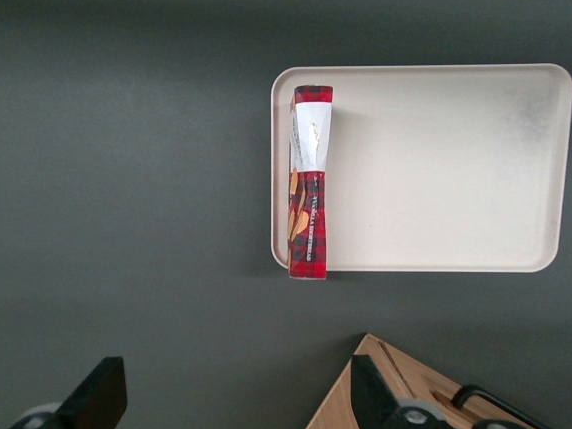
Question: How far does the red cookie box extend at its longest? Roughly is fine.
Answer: 23 cm, roughly.

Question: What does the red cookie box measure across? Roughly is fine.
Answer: Around 4 cm, I'd say.

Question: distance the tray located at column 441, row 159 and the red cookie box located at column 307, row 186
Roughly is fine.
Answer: About 19 cm.

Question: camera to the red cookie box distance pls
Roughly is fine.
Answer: The red cookie box sits about 46 cm away.

